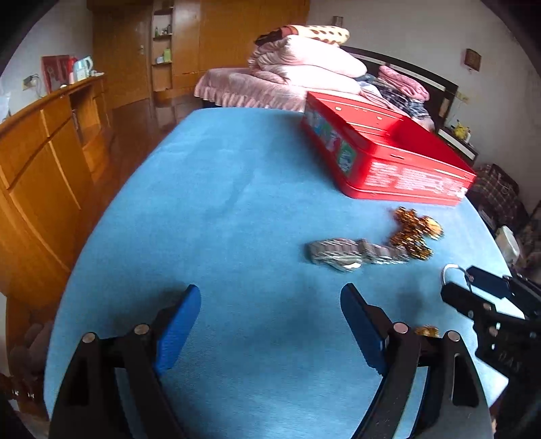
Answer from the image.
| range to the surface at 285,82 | 0.911 metres. |
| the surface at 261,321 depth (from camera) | 0.121 metres. |
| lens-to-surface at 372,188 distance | 0.207 metres. |
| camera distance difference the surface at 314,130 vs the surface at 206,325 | 0.175 metres. |
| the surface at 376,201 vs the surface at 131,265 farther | The surface at 376,201. |
